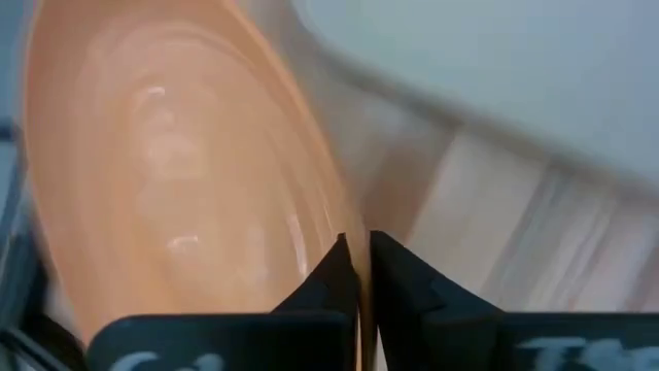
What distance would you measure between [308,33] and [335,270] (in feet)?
0.50

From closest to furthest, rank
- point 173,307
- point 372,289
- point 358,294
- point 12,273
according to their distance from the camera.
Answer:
1. point 358,294
2. point 372,289
3. point 173,307
4. point 12,273

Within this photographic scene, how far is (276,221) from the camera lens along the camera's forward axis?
0.431 ft

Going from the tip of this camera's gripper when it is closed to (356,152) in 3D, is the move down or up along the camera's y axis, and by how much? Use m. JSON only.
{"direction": "up", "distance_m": 0.039}

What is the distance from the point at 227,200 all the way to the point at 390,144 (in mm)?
89

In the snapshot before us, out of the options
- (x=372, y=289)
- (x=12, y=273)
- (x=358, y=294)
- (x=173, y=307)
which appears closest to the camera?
(x=358, y=294)

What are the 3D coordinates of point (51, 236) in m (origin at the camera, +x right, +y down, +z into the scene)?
(-0.123, 0.021, 0.145)

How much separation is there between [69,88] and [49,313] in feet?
0.64

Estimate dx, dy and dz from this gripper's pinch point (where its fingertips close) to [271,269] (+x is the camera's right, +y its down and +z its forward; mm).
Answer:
(-34, 12, 22)

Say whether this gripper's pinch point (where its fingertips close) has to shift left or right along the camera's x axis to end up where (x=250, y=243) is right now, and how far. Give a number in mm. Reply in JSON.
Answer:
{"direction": "left", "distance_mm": 43}

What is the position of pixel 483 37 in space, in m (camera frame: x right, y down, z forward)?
(0.074, -0.075, 0.163)

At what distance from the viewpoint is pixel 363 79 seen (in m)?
0.18

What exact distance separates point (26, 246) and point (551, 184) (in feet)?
1.07

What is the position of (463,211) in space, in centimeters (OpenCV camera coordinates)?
(6.5, 1.1, 16.4)

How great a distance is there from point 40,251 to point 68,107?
0.483 feet

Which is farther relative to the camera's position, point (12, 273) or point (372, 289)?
point (12, 273)

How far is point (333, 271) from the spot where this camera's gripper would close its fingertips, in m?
0.04

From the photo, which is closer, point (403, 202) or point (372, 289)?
point (372, 289)

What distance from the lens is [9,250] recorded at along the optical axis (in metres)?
0.23

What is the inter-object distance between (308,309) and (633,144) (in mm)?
168

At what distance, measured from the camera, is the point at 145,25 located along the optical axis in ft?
0.46

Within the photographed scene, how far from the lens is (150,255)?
0.473 ft

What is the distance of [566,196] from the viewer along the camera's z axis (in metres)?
0.15

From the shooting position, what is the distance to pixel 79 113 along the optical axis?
5.77 inches

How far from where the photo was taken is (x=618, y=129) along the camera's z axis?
0.484 feet

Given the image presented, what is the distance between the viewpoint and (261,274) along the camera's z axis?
0.13 meters

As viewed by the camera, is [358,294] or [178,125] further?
[178,125]
